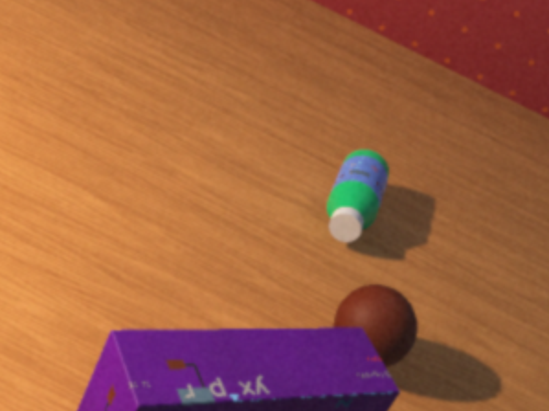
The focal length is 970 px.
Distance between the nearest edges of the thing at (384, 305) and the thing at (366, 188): 10.1 cm
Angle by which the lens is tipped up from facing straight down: 58°
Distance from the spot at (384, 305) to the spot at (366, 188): 19.0 cm
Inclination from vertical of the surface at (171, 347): 90°
